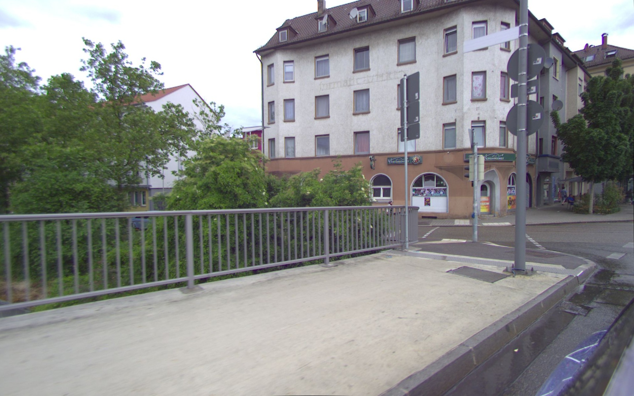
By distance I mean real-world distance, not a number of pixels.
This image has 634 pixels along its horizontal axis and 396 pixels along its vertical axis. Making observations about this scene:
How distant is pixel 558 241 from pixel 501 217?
10400 mm

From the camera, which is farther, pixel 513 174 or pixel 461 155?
pixel 513 174

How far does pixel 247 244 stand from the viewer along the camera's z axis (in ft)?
38.1

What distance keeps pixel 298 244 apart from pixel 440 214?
1528 cm

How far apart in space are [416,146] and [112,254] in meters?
19.5

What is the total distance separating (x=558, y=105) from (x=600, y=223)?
1286 centimetres

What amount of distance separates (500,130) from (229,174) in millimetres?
18504

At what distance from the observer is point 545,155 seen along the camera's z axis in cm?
2719

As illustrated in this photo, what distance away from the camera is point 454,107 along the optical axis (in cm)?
2323

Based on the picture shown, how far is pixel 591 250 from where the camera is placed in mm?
9017

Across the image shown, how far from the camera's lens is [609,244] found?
33.7 ft

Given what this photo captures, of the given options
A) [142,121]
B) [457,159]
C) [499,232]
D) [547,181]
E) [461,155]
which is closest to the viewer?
[499,232]

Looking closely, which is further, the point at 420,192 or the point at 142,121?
the point at 420,192

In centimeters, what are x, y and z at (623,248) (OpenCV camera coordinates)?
(901, 152, 949)

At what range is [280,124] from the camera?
27.9m

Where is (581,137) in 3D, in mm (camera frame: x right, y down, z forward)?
(18167, -3703, 22146)

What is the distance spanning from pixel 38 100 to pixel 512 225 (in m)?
32.4

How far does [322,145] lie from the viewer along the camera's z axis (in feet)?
90.2

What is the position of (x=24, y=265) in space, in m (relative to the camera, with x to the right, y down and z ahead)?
(-13.81, 3.31, 15.69)

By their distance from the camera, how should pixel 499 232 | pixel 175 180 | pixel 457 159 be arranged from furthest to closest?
1. pixel 457 159
2. pixel 499 232
3. pixel 175 180

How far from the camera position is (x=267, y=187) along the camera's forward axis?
1320 cm

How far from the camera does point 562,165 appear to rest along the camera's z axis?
31.5m

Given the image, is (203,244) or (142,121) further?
(142,121)
